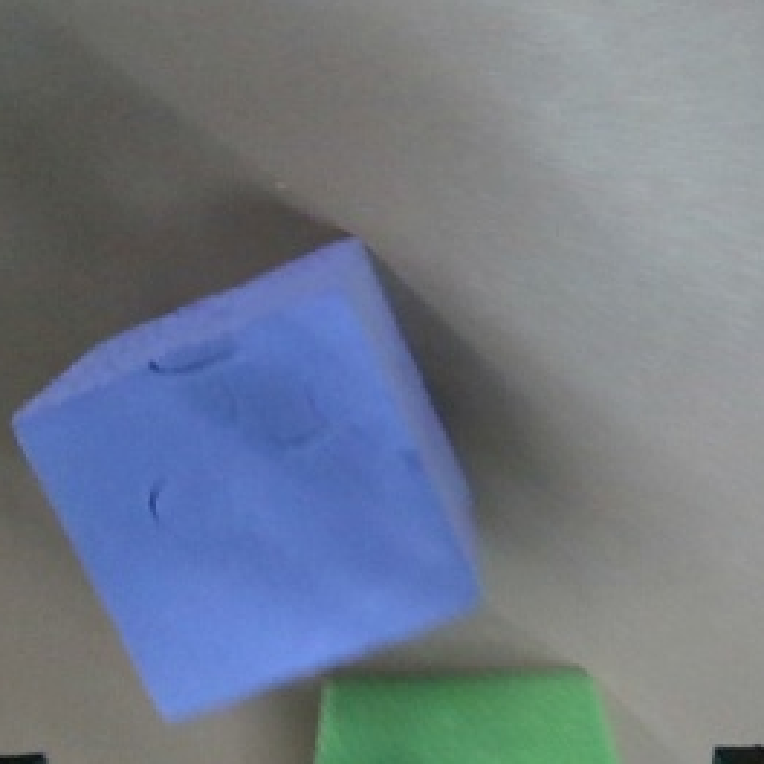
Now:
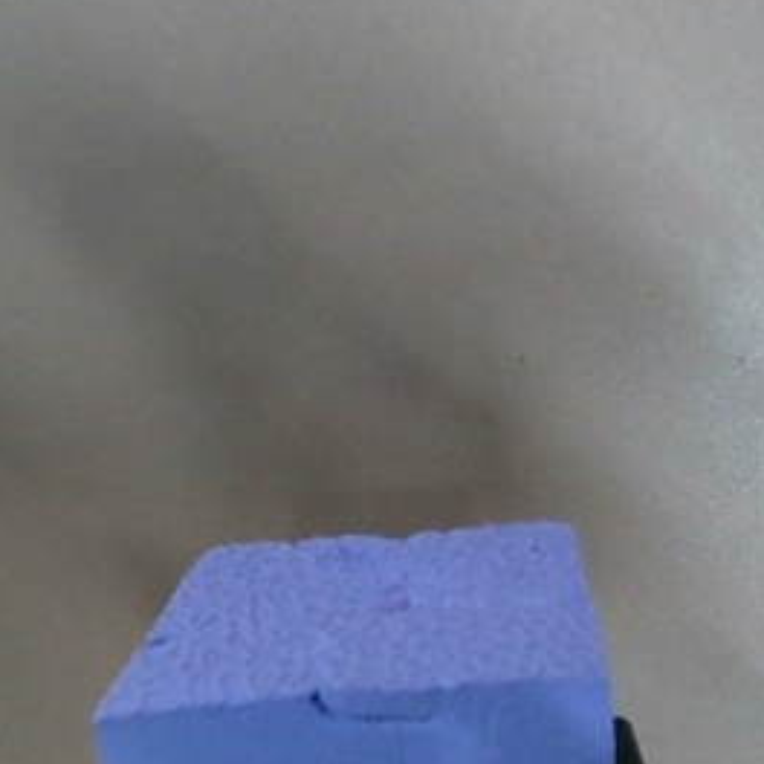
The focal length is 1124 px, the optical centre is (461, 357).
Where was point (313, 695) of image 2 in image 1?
moved
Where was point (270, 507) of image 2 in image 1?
[10, 92]
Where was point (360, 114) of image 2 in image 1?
out of view
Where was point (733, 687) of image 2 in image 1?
[526, 236]
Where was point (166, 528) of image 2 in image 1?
out of view
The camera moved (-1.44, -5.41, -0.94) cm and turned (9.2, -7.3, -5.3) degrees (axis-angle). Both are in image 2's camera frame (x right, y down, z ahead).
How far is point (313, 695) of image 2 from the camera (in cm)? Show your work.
In image 1: it moved, so can't triangulate
Depth by eye: about 12.1 cm
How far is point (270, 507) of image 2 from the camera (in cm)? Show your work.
In image 1: (10, 92)
Lens distortion: small
Corrected for the turn = (10, 92) rotated by (-9.2, 7.3, 5.3) degrees = (195, 253)
Parallax in y = 253 - 507 = -254 px
Pixels from centre = 253 - 357 = -104 px
Depth = (focal length * move down - pixels from centre * move ahead) / parallax = (1124 * (-5.41) - (-104) * (-0.94)) / (-254) = (-6080.84 - 97.76) / (-254) = -6178.6 / (-254) = 24.3 cm
